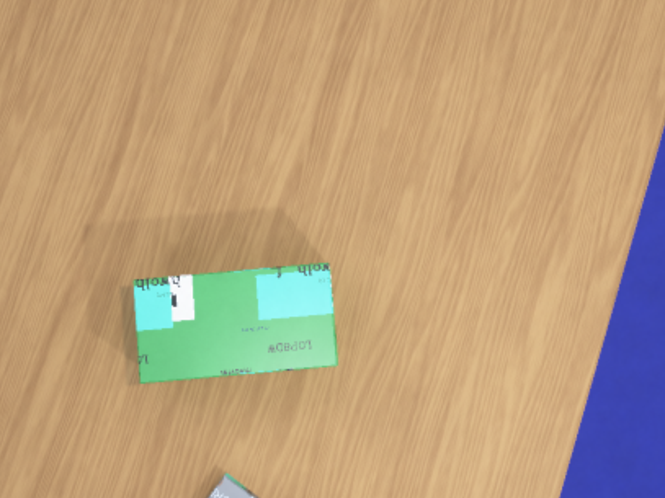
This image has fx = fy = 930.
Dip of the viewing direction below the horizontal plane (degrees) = 85
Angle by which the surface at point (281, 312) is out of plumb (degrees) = 90
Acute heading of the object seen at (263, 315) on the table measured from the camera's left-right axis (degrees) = 5
